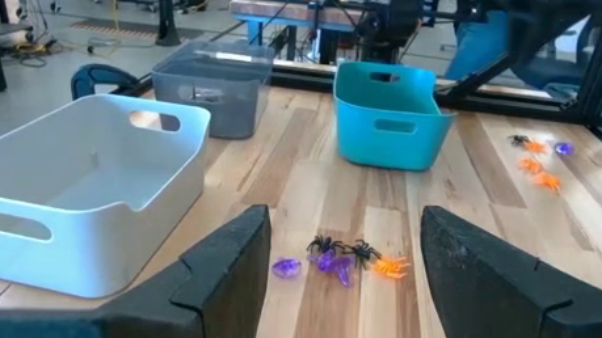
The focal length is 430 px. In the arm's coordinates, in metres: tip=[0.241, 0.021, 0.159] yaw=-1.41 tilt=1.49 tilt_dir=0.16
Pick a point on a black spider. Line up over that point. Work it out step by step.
Black spider: at (362, 250)
Spot straight below the gripper: below the picture
Offset right in the picture ≈ 0.044 m
Offset up in the picture ≈ 0.213 m
Picture right, in the arm's axes = (cos(yaw), sin(yaw)) = (cos(-1.41), sin(-1.41)) = (0.160, -0.987)
Picture up, in the arm's axes = (-sin(yaw), cos(yaw)) = (0.987, 0.160)
Move = offset right × picture right + offset up × picture up = 0.044 × (0.160, -0.987) + 0.213 × (0.987, 0.160) = (0.217, -0.009) m
New position = tip + move = (0.241, 0.021) + (0.217, -0.009) = (0.458, 0.012) m
Distance to move = √(0.217² + (-0.009)²) = 0.217 m
Lined up before moving (within 0.02 m)? 0.217 ≥ 0.02, so no
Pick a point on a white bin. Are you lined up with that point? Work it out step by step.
White bin: at (67, 198)
Spot straight below the gripper: below the picture
Offset right in the picture ≈ -0.237 m
Offset up in the picture ≈ 0.259 m
Picture right, in the arm's axes = (cos(yaw), sin(yaw)) = (cos(-1.41), sin(-1.41)) = (0.160, -0.987)
Picture up, in the arm's axes = (-sin(yaw), cos(yaw)) = (0.987, 0.160)
Move = offset right × picture right + offset up × picture up = -0.237 × (0.160, -0.987) + 0.259 × (0.987, 0.160) = (0.218, 0.275) m
New position = tip + move = (0.241, 0.021) + (0.218, 0.275) = (0.459, 0.296) m
Distance to move = √(0.218² + 0.275²) = 0.351 m
Lined up (within 0.02 m)? 0.351 ≥ 0.02, so no
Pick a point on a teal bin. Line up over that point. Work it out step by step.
Teal bin: at (394, 125)
Spot straight below the gripper: below the picture
Offset right in the picture ≈ 0.089 m
Offset up in the picture ≈ 0.367 m
Picture right, in the arm's axes = (cos(yaw), sin(yaw)) = (cos(-1.41), sin(-1.41)) = (0.160, -0.987)
Picture up, in the arm's axes = (-sin(yaw), cos(yaw)) = (0.987, 0.160)
Move = offset right × picture right + offset up × picture up = 0.089 × (0.160, -0.987) + 0.367 × (0.987, 0.160) = (0.376, -0.029) m
New position = tip + move = (0.241, 0.021) + (0.376, -0.029) = (0.617, -0.008) m
Distance to move = √(0.376² + (-0.029)²) = 0.377 m
Lined up before moving (within 0.02 m)? 0.377 ≥ 0.02, so no
